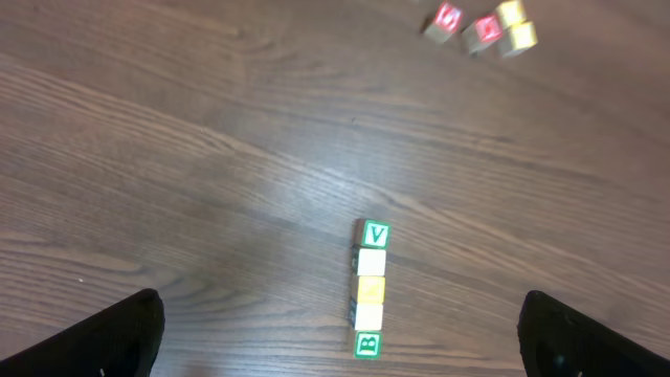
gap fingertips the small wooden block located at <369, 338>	31 cm
